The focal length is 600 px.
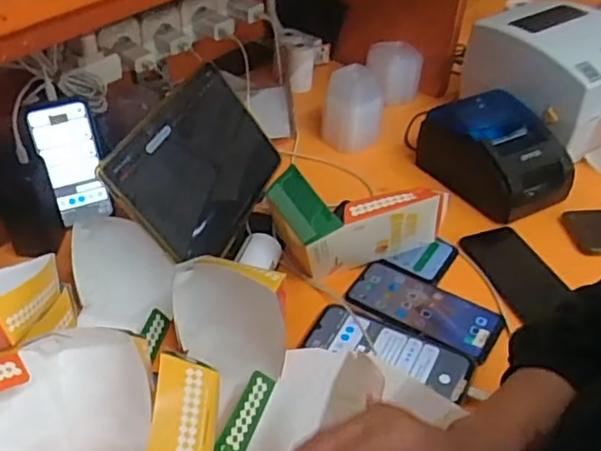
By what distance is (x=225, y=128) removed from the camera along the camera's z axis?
0.75 meters

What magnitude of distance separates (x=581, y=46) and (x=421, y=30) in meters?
0.33

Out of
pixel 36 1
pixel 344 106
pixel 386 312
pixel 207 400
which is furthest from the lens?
pixel 344 106

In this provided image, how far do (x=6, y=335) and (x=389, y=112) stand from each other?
0.71 metres

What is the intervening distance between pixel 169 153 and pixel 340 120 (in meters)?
0.29

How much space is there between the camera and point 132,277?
694 mm

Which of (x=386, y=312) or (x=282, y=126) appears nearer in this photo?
(x=386, y=312)

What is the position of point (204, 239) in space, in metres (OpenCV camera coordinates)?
(-0.125, 0.018, 0.778)

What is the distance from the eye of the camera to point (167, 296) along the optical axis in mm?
702

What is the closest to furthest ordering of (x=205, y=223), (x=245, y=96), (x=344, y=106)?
(x=205, y=223), (x=344, y=106), (x=245, y=96)

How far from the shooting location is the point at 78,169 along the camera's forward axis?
778mm

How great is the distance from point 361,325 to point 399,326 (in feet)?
0.14

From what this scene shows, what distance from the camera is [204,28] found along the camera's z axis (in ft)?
3.25

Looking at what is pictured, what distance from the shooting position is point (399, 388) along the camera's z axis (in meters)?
0.60

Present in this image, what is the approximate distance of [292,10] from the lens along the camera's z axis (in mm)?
1132

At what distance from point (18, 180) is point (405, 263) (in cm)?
57.3

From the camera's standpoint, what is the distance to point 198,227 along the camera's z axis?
2.539 ft

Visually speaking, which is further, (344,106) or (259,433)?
(344,106)

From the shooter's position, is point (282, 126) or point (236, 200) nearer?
point (236, 200)

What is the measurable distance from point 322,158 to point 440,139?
18.5cm

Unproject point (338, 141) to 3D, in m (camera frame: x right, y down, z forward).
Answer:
(0.057, -0.129, 0.932)

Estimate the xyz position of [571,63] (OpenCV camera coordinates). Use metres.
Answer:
(0.356, -0.213, 0.821)

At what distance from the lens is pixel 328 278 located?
73.3cm
